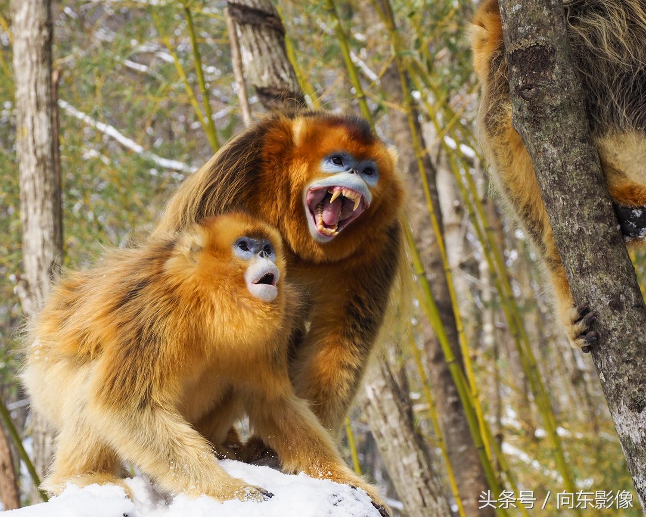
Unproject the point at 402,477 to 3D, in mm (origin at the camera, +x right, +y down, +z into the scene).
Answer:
(383, 1061, 7074)

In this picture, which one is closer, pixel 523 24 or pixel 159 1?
pixel 523 24

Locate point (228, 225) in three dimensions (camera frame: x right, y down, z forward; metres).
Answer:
(-0.28, -0.10, 4.32)

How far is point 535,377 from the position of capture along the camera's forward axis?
7582mm

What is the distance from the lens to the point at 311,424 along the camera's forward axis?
15.1 feet

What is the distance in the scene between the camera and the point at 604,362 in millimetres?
3582

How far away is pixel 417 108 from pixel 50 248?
4239 millimetres

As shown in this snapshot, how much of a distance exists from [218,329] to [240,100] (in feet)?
8.27

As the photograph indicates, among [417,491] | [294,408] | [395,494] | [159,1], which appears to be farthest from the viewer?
[395,494]

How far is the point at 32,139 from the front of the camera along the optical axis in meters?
6.98

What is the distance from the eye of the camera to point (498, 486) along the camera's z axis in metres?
6.50

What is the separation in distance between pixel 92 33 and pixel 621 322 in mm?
10225

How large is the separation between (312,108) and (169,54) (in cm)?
1054

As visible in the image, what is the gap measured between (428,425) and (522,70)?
16.7 m

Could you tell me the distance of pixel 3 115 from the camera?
12.4 metres

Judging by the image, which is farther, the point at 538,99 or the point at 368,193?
the point at 368,193

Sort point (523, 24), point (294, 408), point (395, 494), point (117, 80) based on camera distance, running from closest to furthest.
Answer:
point (523, 24), point (294, 408), point (117, 80), point (395, 494)

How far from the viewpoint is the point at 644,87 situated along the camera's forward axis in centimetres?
444

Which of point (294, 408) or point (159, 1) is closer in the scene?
point (294, 408)

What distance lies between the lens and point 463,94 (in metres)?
11.7

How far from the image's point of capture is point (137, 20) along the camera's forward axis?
11.2 meters

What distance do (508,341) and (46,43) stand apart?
11.6 metres

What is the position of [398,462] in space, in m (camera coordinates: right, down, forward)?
(0.36, 0.99, 7.06)
